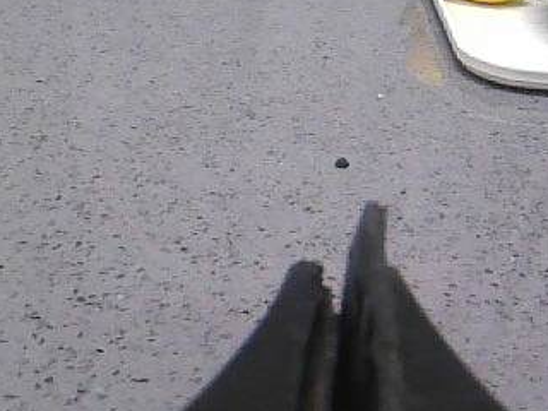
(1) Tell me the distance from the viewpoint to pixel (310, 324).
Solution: Approximately 10.2 centimeters
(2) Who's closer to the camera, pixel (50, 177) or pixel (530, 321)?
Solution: Pixel (530, 321)
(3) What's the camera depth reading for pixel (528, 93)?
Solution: Approximately 42.1 centimeters
